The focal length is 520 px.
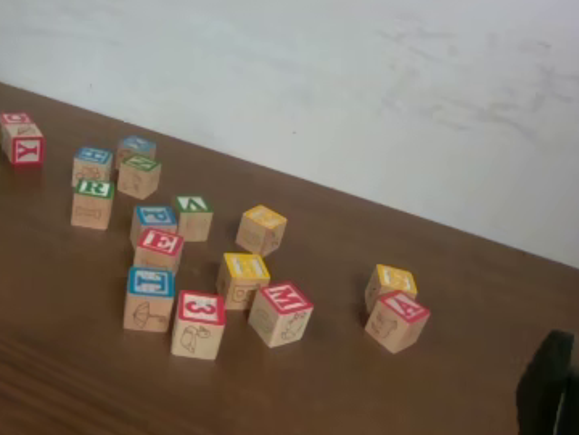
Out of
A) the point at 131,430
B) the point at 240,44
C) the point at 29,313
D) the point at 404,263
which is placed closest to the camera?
the point at 131,430

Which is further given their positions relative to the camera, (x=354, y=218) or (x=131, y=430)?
(x=354, y=218)

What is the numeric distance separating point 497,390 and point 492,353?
44mm

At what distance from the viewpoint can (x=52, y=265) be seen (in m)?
0.372

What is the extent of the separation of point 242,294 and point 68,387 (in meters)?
0.138

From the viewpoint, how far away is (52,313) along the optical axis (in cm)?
33.1

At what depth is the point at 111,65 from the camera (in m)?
0.617

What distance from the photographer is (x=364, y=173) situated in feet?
2.039

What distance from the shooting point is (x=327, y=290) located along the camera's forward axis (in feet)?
1.473

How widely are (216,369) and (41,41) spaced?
50.6cm

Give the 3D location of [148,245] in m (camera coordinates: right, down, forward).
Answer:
(-0.105, 0.021, 0.378)

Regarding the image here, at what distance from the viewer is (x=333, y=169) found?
0.626m

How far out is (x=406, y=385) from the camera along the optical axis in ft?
1.232

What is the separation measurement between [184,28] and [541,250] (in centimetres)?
47.6

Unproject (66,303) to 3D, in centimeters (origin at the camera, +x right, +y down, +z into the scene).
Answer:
(-15.2, 5.9, 34.2)

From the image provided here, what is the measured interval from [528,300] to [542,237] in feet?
0.374

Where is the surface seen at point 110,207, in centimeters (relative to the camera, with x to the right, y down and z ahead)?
(-15.2, -0.9, 42.6)

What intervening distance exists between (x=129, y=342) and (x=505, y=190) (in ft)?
1.466

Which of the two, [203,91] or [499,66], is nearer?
[499,66]

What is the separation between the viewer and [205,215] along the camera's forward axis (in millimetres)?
447

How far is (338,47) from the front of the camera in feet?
1.850

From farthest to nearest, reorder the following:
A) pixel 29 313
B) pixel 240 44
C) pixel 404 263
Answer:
pixel 240 44 > pixel 404 263 > pixel 29 313

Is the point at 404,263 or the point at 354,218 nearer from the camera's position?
the point at 404,263
